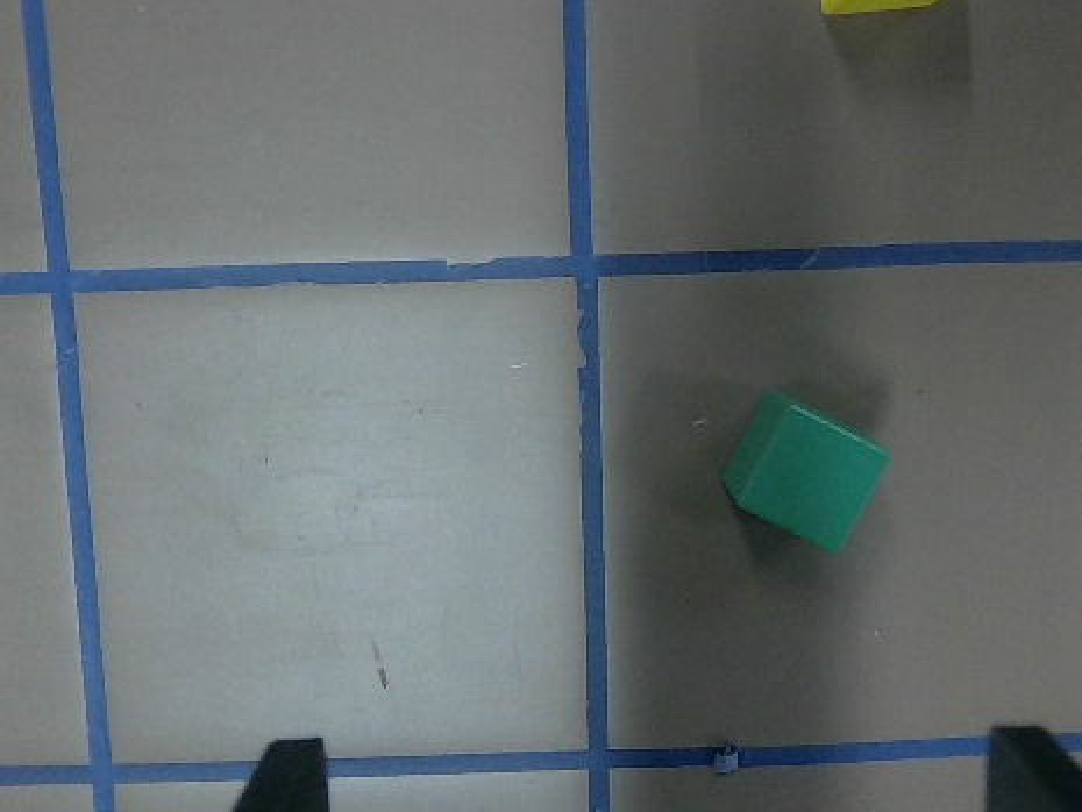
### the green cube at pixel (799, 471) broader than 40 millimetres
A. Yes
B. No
A

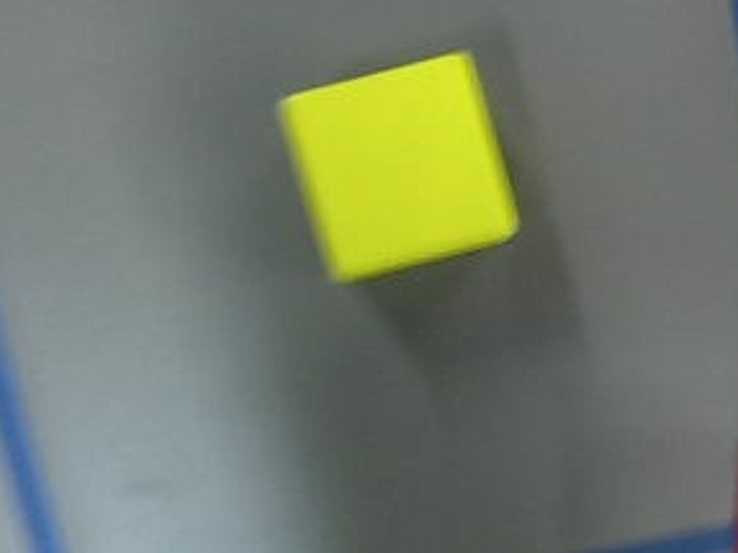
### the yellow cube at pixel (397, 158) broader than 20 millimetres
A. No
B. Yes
B

